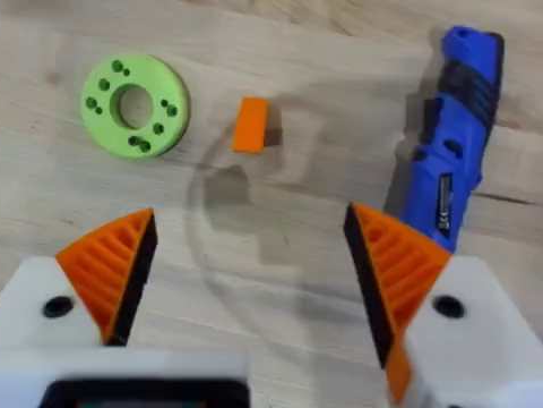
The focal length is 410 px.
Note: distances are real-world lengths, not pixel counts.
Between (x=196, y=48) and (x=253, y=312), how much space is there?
0.799 ft

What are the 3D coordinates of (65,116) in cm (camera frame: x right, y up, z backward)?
(-18.5, 7.9, -35.7)

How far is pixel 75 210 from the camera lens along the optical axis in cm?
37.3

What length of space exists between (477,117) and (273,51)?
0.551 ft

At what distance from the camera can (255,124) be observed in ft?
0.939

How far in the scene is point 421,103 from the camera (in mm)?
356

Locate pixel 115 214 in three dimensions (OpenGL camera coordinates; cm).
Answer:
(-14.4, -1.0, -37.4)

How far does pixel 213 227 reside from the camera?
14.80 inches

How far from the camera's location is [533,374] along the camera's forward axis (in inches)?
4.12

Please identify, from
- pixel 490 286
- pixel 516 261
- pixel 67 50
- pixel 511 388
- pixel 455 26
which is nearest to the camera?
pixel 511 388

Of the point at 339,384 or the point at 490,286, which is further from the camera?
the point at 339,384

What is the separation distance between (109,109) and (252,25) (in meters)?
0.139

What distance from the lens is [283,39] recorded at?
1.136ft

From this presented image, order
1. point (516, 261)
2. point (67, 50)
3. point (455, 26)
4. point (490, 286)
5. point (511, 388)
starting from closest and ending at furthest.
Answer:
point (511, 388)
point (490, 286)
point (455, 26)
point (67, 50)
point (516, 261)

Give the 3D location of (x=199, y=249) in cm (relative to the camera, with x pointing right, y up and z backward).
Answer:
(-6.7, -4.2, -38.0)

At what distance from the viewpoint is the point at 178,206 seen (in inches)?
14.66

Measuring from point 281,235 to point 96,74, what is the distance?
0.689ft

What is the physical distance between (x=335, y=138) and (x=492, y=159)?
0.438 feet

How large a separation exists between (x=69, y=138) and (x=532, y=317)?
0.448m

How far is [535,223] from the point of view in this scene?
1.231 ft

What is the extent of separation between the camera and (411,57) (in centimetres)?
34.9

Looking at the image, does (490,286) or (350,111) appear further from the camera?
(350,111)
